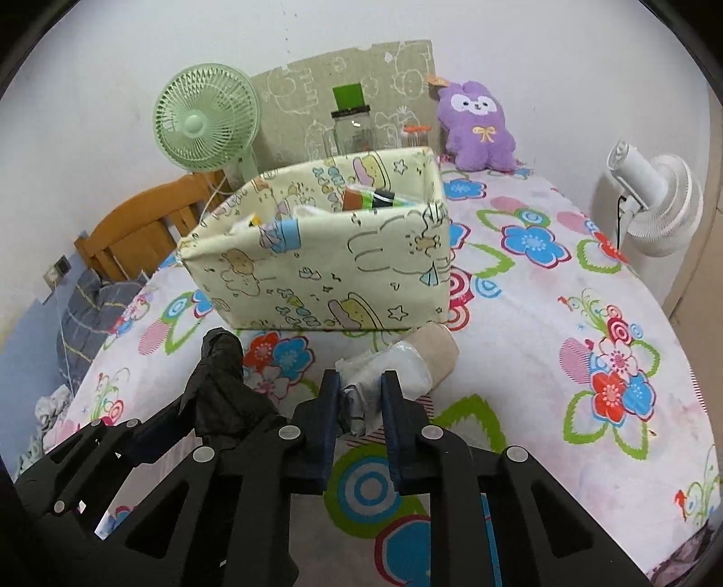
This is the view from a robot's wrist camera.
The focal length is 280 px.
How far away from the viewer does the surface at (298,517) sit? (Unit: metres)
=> Roughly 0.123 metres.
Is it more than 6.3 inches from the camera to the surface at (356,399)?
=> Nope.
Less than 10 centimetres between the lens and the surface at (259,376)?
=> Nope.
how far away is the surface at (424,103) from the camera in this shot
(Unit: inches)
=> Roughly 18.4 inches.
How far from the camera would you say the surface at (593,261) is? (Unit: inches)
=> Roughly 8.4 inches.
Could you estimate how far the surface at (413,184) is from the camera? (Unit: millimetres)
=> Roughly 256 millimetres.
